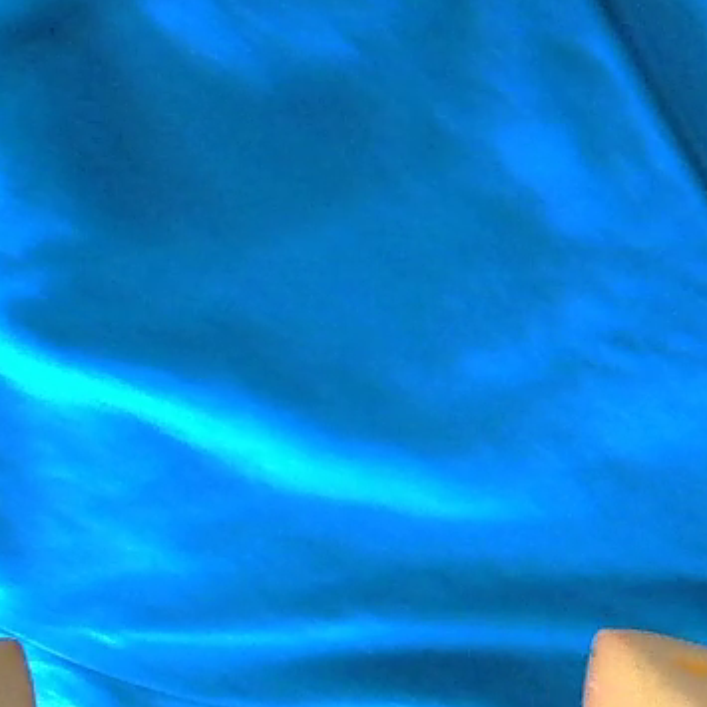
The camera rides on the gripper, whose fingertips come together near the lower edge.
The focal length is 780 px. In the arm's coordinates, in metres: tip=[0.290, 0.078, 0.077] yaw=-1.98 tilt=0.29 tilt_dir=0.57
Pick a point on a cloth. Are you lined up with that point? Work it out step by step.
Cloth: pixel (305, 313)
Going straight down, the gripper lands at: (381, 481)
Offset right in the picture ≈ -0.014 m
Offset up in the picture ≈ 0.032 m
Picture right, in the arm's axes = (cos(yaw), sin(yaw)) = (cos(-1.98), sin(-1.98)) = (-0.398, -0.917)
Picture up, in the arm's axes = (-sin(yaw), cos(yaw)) = (0.917, -0.398)
Move = offset right * picture right + offset up * picture up = -0.014 * (-0.398, -0.917) + 0.032 * (0.917, -0.398) = (0.035, 0.000) m
Goal = tip + move = (0.290, 0.078) + (0.035, 0.000) = (0.325, 0.078) m
Length of the move = sqrt(0.035^2 + 0.000^2) = 0.035 m
Lined up (within 0.02 m)? 0.035 >= 0.02, so no
